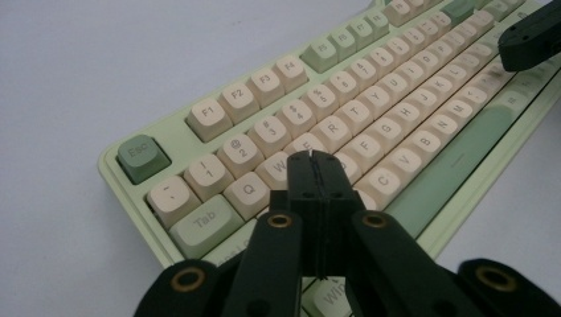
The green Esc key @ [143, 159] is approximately 1.7 cm in width.
